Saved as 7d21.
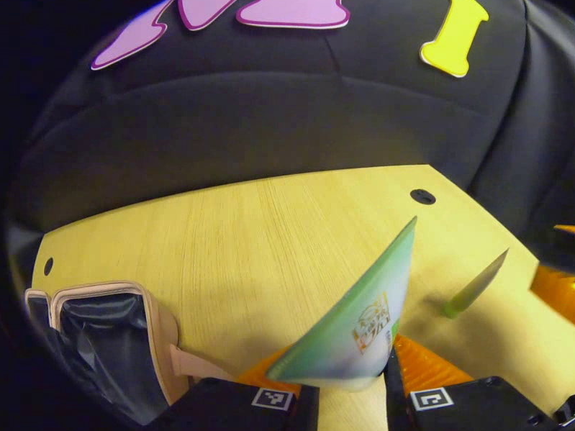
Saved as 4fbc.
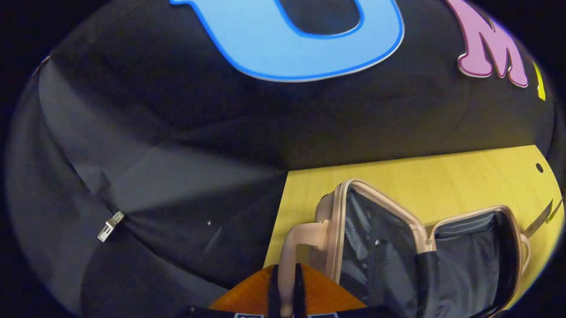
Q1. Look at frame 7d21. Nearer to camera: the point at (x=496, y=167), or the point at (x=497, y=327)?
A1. The point at (x=497, y=327) is in front.

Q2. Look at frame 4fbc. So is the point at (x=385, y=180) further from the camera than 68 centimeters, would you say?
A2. No.

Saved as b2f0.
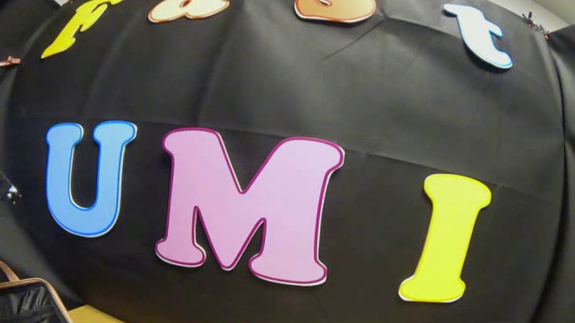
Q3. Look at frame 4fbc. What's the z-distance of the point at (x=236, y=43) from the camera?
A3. Estimated at 22.7 centimeters.

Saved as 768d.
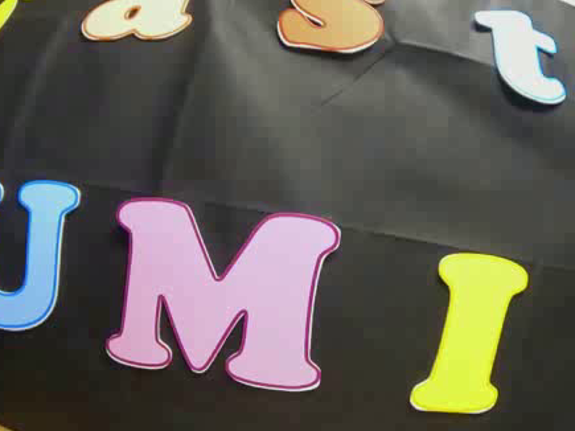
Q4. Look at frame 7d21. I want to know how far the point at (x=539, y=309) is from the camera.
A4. 19.5 centimeters from the camera.

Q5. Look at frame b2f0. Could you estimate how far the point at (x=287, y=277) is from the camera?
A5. Its depth is about 48.6 centimeters.

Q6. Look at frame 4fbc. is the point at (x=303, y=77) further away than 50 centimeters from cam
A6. No.

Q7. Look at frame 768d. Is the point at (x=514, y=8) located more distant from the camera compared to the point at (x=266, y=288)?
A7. Yes.

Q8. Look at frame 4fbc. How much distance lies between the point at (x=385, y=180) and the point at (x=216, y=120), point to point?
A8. Looks like 38.6 centimeters.

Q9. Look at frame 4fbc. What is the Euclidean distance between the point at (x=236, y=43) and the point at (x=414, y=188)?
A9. approx 44.6 centimeters

